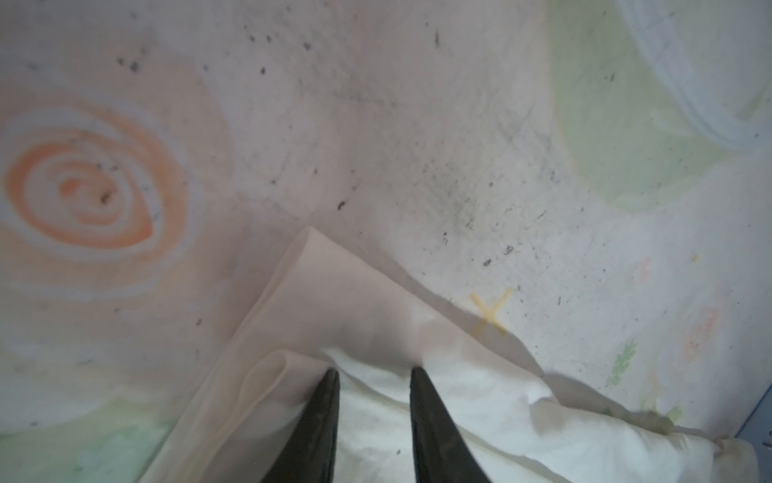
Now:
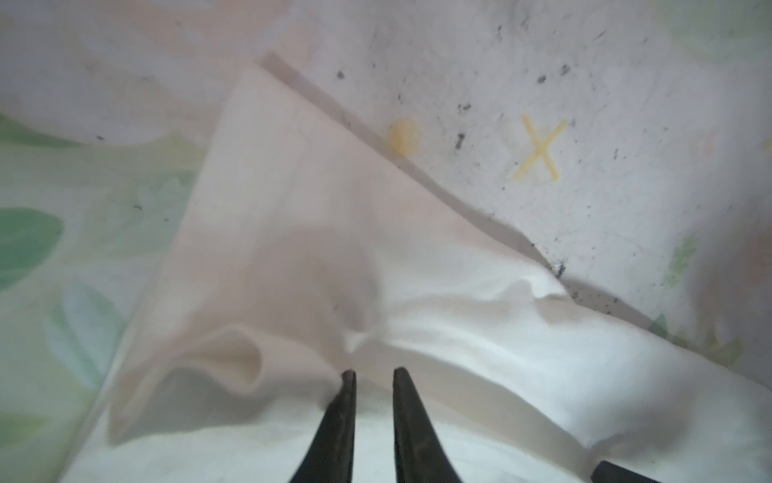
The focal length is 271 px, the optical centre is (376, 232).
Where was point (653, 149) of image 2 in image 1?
[594, 288]
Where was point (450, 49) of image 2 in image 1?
[398, 262]
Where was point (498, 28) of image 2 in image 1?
[444, 234]
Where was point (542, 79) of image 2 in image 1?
[487, 262]
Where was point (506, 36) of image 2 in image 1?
[452, 238]
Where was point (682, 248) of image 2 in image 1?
[623, 353]
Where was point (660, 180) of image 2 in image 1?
[600, 309]
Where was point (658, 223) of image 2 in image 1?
[600, 341]
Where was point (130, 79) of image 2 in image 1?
[70, 366]
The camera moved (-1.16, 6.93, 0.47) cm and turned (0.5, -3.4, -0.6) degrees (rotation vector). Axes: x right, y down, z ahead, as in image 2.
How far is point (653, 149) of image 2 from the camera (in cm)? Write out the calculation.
In image 1: (594, 288)
Lens distortion: small
With the camera's turn undone = (594, 288) rotated by (-0.5, 3.4, 0.6) degrees = (622, 296)
Disparity in y = 296 - 149 = 147 px
Pixels from centre = 296 - 232 = 64 px
Depth = (focal length × move down - pixels from centre × move ahead) / disparity = (271 × 6.93 - 64 × 0.47) / 147 = (1878.03 - 30.08) / 147 = 1847.95 / 147 = 12.6 cm
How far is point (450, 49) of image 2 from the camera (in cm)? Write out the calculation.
In image 1: (398, 262)
Lens distortion: small, but non-square pixels can throw off triangulation
Depth ≈ 9.2 cm
